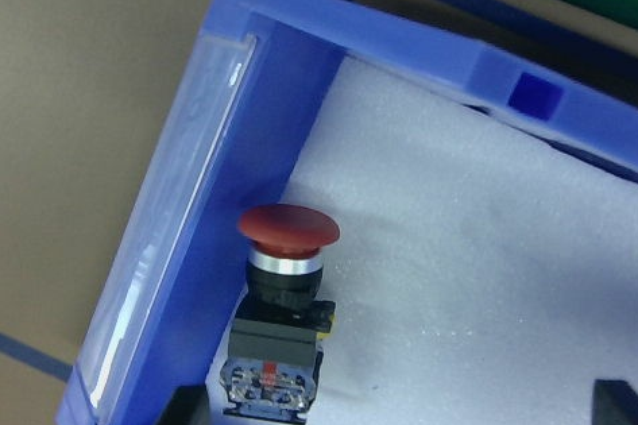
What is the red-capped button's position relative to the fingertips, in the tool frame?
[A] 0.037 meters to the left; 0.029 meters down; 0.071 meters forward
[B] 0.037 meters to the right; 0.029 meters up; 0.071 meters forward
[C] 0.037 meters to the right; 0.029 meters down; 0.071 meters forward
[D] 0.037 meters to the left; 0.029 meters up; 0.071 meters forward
[D] 0.037 meters to the left; 0.029 meters up; 0.071 meters forward

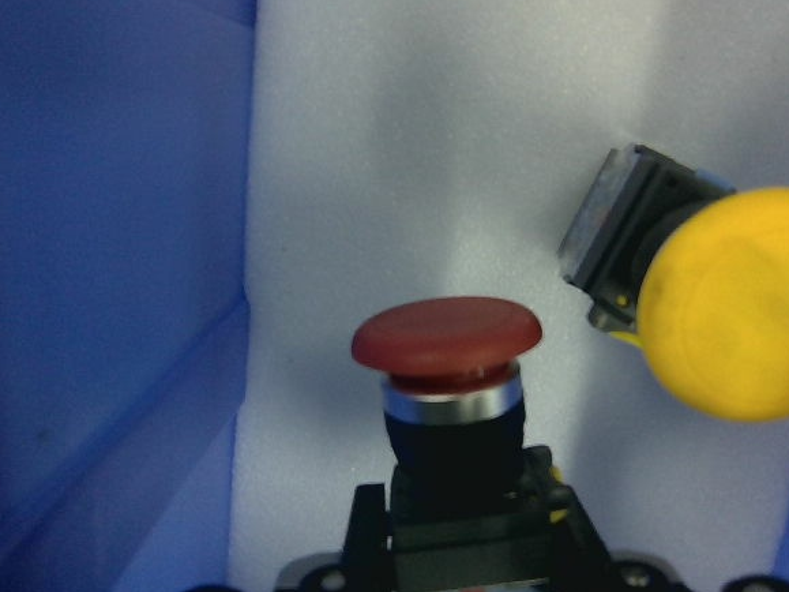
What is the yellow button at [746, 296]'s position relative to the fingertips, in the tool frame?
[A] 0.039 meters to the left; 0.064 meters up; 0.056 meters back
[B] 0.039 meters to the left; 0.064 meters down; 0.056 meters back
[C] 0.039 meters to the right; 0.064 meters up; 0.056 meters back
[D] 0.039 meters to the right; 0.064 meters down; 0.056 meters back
[C] 0.039 meters to the right; 0.064 meters up; 0.056 meters back

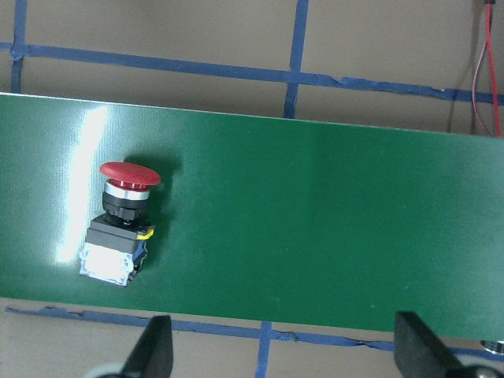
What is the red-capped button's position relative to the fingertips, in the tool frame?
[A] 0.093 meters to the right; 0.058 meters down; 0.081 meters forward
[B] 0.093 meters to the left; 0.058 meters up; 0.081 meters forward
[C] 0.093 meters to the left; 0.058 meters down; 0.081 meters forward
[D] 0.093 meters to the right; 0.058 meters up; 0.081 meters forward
[B] 0.093 meters to the left; 0.058 meters up; 0.081 meters forward

